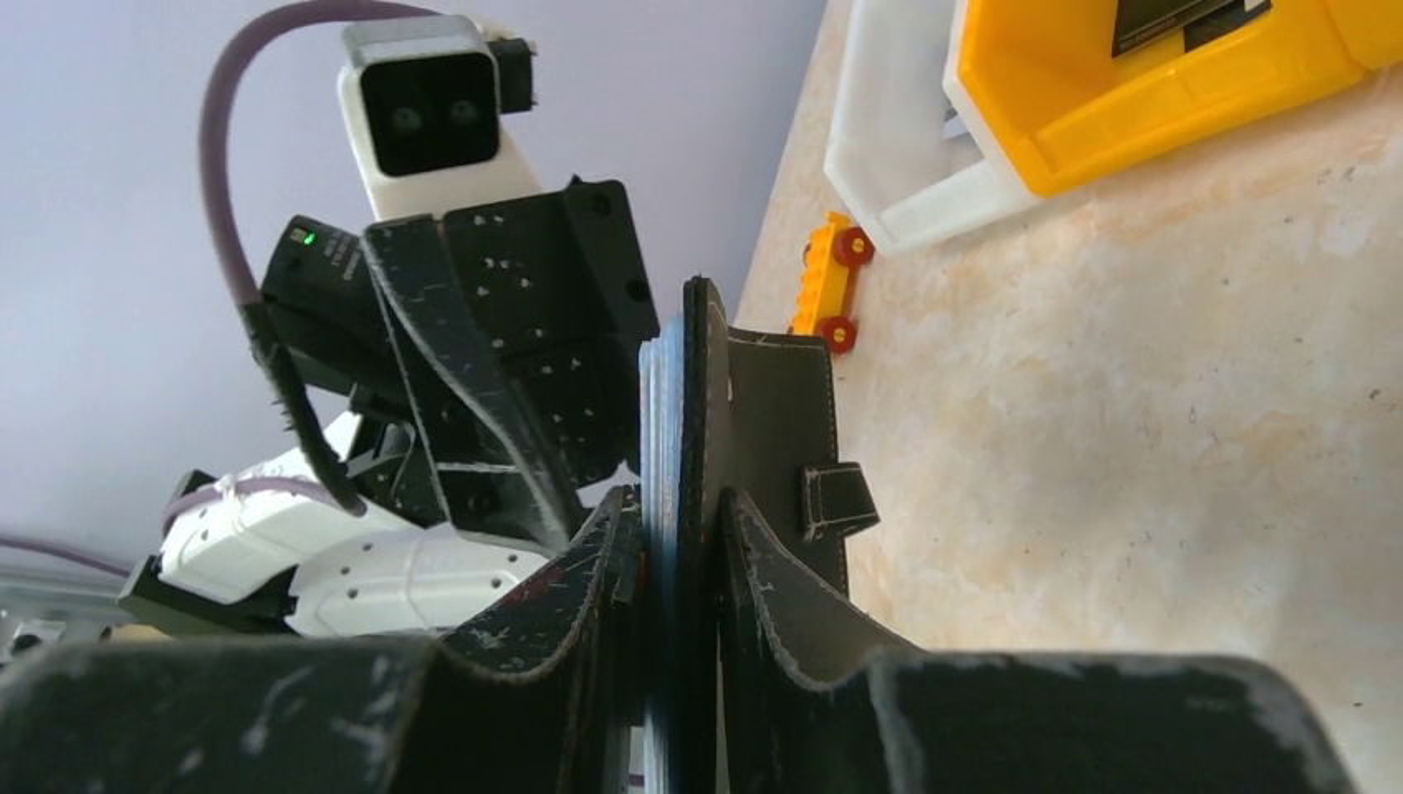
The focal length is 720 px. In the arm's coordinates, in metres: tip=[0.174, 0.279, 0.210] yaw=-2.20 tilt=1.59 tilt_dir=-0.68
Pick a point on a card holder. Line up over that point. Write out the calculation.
Card holder: pixel (778, 430)
Spot straight below the gripper: (1321, 649)
Offset right in the image ≈ 0.000 m
Offset up in the image ≈ 0.027 m
Image right, in the arm's axes = (cos(yaw), sin(yaw)) = (cos(-2.20), sin(-2.20)) = (-0.589, -0.808)
Image up, in the arm's axes = (-sin(yaw), cos(yaw)) = (0.808, -0.589)
Move = offset right · image right + offset up · image up = 0.000 · (-0.589, -0.808) + 0.027 · (0.808, -0.589) = (0.022, -0.016) m
New position = tip + move = (0.174, 0.279) + (0.022, -0.016) = (0.196, 0.263) m
Length of the move = √(0.022² + (-0.016)²) = 0.027 m
Already lined up (within 0.02 m)? 0.027 ≥ 0.02, so no
